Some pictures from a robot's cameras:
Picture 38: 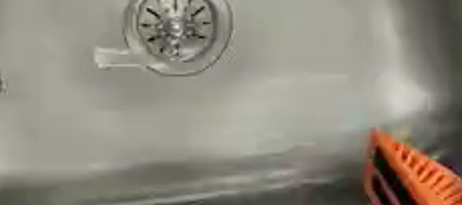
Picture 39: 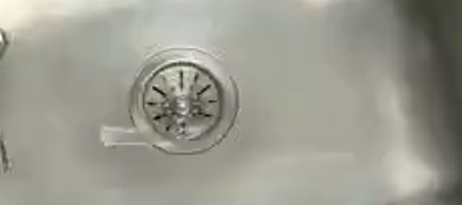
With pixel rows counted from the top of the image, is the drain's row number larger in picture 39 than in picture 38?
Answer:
yes
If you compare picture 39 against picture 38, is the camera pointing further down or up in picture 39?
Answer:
up
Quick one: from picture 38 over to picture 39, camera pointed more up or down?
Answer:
up
